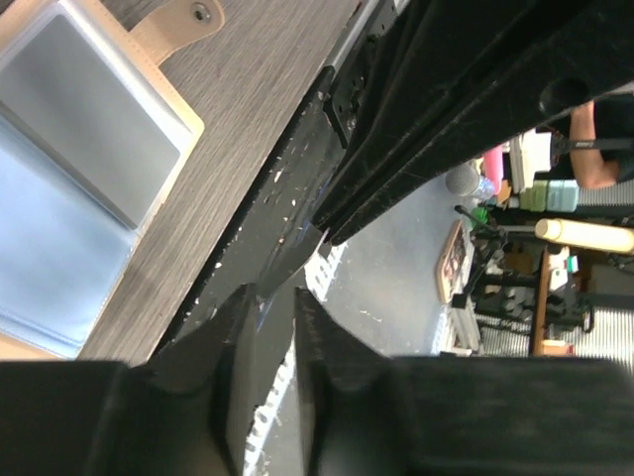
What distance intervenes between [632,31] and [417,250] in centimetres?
52.0

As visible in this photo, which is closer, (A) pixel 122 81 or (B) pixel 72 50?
(B) pixel 72 50

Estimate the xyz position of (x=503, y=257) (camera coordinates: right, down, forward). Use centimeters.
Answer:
(147.5, 15.4, 353.2)

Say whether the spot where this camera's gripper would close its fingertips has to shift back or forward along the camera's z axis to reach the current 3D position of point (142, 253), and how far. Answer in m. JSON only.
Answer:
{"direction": "forward", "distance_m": 0.071}

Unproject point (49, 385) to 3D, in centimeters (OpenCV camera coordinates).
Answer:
(-2.0, 1.1, 3.0)

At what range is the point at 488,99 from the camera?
105 mm

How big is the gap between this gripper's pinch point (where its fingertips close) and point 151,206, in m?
0.101

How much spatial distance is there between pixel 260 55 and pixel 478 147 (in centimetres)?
22.9

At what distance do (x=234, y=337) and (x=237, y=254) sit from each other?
0.643 feet

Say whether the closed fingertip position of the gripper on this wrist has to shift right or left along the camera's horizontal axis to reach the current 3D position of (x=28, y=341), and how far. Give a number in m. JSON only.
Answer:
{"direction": "left", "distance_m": 0.103}

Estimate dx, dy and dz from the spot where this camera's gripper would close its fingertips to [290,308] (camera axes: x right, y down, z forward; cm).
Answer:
(-0.5, 3.7, 18.8)

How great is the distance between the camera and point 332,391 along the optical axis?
0.141ft

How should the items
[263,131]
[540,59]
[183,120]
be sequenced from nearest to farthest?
[540,59] → [183,120] → [263,131]

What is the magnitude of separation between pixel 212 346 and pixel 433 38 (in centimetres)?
8.5

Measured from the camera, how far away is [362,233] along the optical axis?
444 mm

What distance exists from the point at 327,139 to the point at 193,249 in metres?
0.181

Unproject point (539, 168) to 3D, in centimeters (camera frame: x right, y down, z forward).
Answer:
(66.0, -20.9, 133.2)

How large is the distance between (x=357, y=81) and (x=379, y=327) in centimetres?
26.6

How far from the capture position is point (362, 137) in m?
0.145

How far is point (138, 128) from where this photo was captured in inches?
8.05

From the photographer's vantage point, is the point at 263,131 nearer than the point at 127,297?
No

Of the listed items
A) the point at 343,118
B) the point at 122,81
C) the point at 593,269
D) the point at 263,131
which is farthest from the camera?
the point at 593,269

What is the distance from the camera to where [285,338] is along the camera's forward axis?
1.088 feet

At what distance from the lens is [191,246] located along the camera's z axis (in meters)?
0.249

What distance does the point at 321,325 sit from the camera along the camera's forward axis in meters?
0.101

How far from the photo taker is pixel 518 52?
9.9 cm

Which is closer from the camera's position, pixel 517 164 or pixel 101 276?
pixel 101 276
